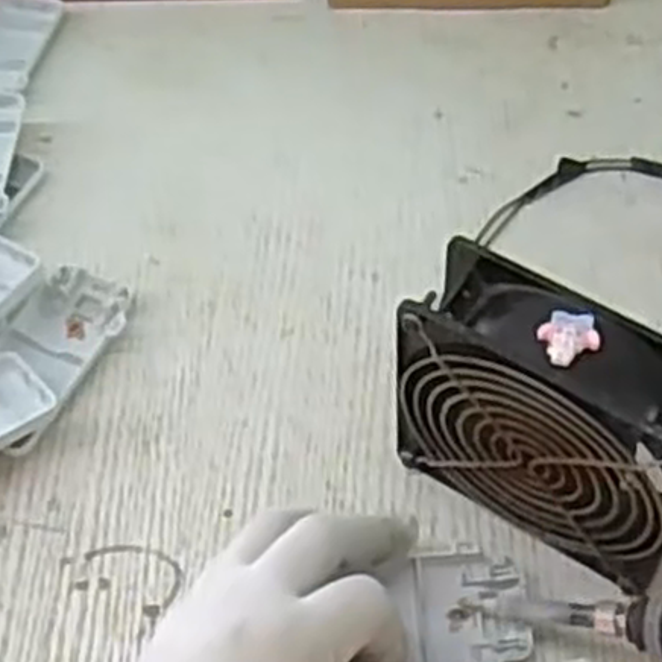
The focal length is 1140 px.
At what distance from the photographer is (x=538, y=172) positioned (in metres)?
0.590

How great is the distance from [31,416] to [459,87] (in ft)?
0.965

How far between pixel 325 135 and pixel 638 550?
289 mm

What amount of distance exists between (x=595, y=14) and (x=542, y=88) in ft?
0.237

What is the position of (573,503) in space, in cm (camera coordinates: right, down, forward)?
(9.4, 6.6, 43.9)

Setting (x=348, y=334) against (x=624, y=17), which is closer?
(x=348, y=334)

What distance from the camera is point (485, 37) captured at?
2.143ft

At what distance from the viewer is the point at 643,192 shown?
579 millimetres

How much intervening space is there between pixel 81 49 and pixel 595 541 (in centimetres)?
40.4

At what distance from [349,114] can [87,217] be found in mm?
150

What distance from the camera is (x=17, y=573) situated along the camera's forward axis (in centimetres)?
49.1

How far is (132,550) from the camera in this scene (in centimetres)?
49.3

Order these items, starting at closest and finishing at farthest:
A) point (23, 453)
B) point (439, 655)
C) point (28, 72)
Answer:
point (439, 655), point (23, 453), point (28, 72)

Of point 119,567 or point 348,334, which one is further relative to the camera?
point 348,334

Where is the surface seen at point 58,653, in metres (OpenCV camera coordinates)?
(-0.107, 0.127, 0.471)

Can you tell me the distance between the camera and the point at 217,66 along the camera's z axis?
2.115 feet

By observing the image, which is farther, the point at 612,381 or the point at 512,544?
the point at 512,544

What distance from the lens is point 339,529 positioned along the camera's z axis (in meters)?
0.430

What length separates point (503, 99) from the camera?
625 millimetres

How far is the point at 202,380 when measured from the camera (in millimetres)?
537

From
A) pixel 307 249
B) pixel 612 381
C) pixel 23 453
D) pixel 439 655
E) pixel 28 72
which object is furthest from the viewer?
pixel 28 72

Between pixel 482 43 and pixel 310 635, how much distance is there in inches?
15.14

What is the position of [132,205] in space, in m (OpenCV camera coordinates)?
(-0.101, -0.065, 0.593)
